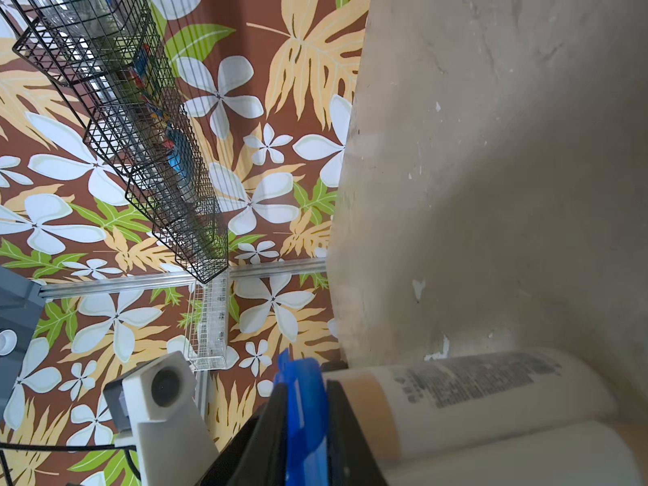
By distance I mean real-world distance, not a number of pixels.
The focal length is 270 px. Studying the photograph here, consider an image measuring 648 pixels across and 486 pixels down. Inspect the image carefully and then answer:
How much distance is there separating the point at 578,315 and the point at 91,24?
1.660 ft

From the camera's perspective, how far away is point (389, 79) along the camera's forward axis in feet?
1.072

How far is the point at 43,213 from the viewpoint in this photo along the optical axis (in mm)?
575

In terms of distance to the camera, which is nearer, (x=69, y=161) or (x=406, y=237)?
(x=406, y=237)

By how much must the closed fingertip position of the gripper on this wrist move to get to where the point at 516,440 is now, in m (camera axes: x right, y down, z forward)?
(0.080, 0.020, 0.015)

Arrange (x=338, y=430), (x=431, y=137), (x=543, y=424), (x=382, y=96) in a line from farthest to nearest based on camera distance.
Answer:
(x=382, y=96)
(x=431, y=137)
(x=543, y=424)
(x=338, y=430)

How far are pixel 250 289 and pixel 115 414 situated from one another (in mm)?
785

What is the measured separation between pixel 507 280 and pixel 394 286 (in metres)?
0.188

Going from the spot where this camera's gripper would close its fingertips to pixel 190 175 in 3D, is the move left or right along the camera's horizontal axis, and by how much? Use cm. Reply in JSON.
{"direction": "left", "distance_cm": 20.5}

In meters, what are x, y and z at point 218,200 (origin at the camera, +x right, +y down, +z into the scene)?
(-0.262, -0.099, 0.657)

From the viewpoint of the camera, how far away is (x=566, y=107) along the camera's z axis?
0.140 meters

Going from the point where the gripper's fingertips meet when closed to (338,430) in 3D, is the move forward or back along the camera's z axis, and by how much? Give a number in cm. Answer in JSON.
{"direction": "back", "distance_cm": 2.3}

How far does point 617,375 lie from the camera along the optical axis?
129mm

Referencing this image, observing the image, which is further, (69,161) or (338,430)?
(69,161)

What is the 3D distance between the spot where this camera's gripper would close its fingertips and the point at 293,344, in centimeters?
81.1

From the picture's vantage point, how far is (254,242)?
2.748 ft

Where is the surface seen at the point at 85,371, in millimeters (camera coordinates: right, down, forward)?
(-707, 354, 757)

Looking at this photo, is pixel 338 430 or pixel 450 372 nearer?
pixel 338 430

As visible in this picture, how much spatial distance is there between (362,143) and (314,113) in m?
0.132

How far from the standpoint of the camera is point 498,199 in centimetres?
18.4

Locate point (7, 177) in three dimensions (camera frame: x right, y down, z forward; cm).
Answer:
(-61.6, -11.8, 48.6)

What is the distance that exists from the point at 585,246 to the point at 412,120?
0.188 m

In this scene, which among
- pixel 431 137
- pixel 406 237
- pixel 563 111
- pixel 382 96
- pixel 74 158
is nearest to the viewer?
pixel 563 111

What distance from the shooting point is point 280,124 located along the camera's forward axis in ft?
1.703

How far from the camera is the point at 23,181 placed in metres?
0.500

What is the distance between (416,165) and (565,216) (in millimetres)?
154

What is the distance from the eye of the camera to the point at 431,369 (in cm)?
12.8
